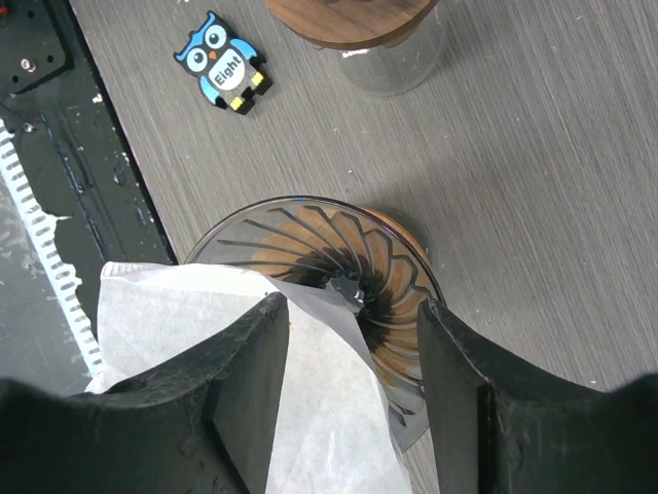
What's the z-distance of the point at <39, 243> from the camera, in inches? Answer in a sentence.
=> From the viewpoint of this photo, the point at <39, 243> is 17.1 in away.
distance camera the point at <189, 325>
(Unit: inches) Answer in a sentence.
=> The z-distance from the camera to the point at <189, 325> is 5.6 in.
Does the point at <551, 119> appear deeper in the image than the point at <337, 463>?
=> Yes.
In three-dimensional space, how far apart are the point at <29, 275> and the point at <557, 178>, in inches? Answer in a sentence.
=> Measured in 3D, the distance from the point at <29, 275> to the point at <557, 178> is 18.7 in.
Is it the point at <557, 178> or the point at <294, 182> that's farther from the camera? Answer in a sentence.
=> For the point at <557, 178> versus the point at <294, 182>, the deeper object is the point at <294, 182>.
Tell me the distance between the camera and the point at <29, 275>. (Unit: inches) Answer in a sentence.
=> The distance from the camera to the point at <29, 275> is 17.3 in.
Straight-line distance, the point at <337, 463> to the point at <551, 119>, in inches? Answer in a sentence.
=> The straight-line distance between the point at <337, 463> and the point at <551, 119> is 11.3 in.
